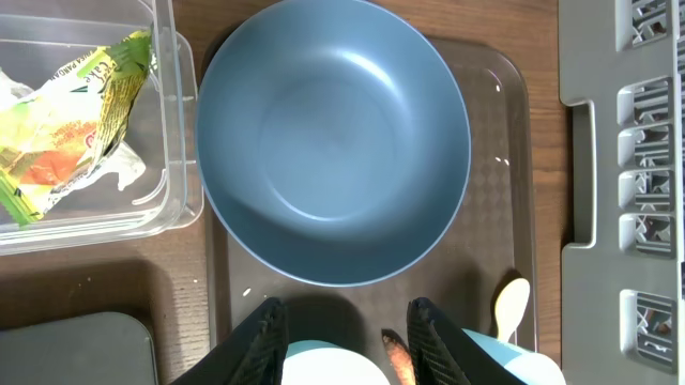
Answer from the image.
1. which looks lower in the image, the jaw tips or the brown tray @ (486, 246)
In the image, the jaw tips appear lower than the brown tray @ (486, 246).
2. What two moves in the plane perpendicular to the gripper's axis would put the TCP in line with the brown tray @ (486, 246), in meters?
Go 0.139 meters right and 0.125 meters down.
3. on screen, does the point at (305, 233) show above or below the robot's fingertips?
In the shot, the point at (305, 233) is above the robot's fingertips.
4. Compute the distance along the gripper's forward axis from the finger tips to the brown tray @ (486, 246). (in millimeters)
212 millimeters or so.
